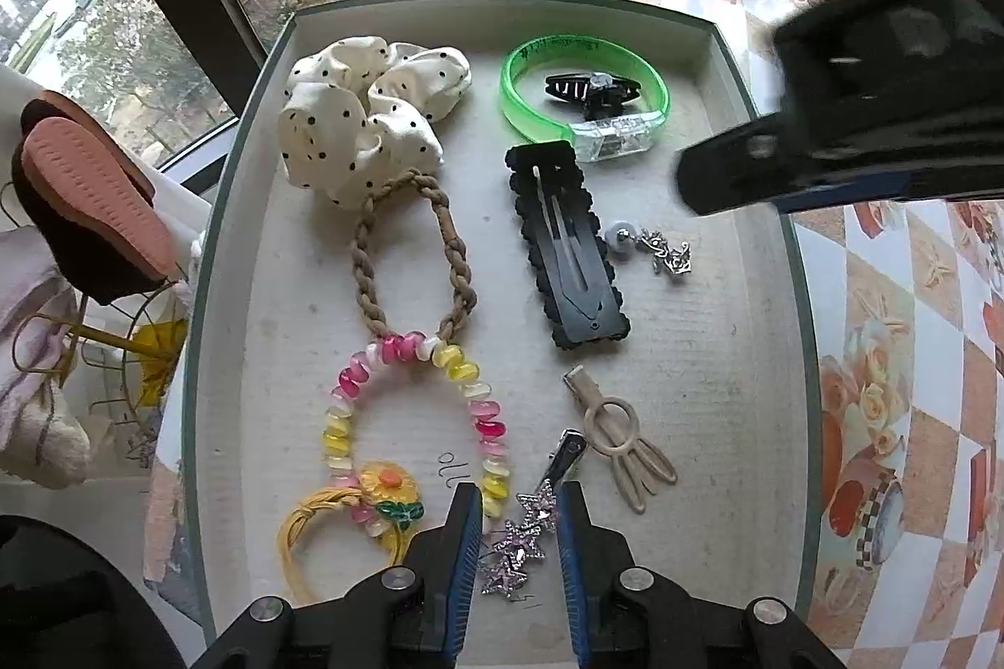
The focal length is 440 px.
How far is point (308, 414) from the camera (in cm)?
14.3
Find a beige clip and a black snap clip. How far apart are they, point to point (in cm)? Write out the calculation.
Beige clip: pixel (622, 439), depth ≈ 14.8 cm
Black snap clip: pixel (565, 255), depth ≈ 14.9 cm
Gap across the image ≈ 6.7 cm
Depth gap = 14.9 − 14.8 = 0.1 cm
Straight-line distance = √(gap across the image² + depth gap²) = √(6.7² + 0.1²) = 6.7 cm
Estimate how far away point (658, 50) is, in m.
0.165
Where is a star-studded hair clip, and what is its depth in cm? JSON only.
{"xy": [526, 537], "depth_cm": 14.1}
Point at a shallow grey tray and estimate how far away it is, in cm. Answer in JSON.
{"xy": [763, 354], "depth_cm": 15.4}
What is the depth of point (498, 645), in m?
0.137
